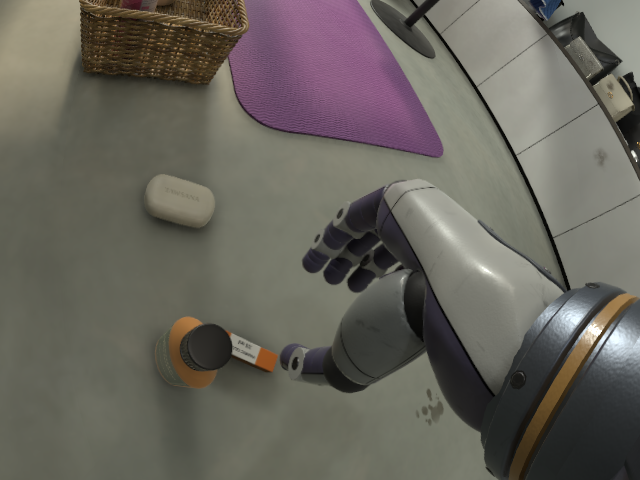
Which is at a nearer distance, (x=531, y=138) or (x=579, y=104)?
(x=579, y=104)

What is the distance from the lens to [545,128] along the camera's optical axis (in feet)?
3.763

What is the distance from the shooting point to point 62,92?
33.4 centimetres

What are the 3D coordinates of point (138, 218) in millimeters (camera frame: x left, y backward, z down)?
(213, -350, -25)

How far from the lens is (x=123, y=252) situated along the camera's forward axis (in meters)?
0.326

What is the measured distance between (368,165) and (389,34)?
0.784 metres

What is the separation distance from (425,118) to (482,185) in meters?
0.280

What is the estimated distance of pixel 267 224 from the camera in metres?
0.451

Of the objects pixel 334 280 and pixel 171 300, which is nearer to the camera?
pixel 334 280

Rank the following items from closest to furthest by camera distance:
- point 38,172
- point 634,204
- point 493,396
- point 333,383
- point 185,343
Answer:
point 493,396, point 333,383, point 185,343, point 38,172, point 634,204

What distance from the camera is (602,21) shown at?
104.6 centimetres

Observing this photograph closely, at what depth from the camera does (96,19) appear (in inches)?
11.13

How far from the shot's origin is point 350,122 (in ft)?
2.133

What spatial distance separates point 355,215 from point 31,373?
1.110ft

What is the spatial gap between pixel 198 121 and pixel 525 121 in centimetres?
138.1

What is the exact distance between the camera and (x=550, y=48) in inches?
41.16

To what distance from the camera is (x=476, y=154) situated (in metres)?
1.027

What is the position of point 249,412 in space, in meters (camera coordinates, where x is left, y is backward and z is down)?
(0.080, -0.336, 0.195)

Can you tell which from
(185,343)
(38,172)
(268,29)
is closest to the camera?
(185,343)

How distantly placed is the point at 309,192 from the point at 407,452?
0.437 meters

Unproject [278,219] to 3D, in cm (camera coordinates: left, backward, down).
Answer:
(5.8, -46.4, -2.9)

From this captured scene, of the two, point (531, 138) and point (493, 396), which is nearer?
point (493, 396)

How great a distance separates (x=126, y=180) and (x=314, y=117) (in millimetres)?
362
